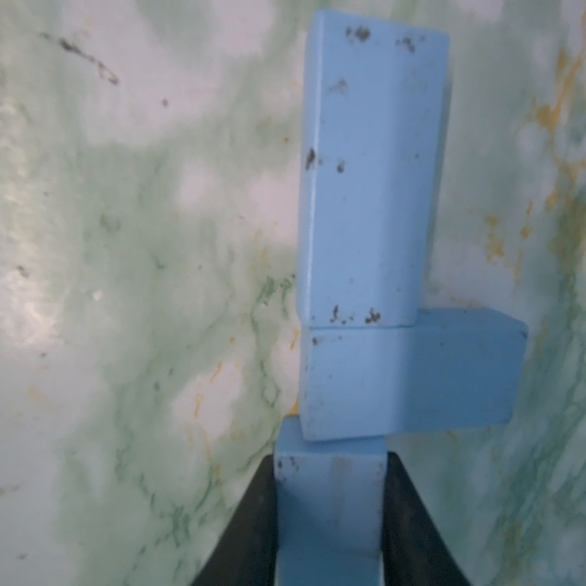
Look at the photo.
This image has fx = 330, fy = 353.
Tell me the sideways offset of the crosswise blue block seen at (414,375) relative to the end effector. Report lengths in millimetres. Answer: It's 25 mm right.
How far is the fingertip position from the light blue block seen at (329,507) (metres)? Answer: Distance is 0.011 m.
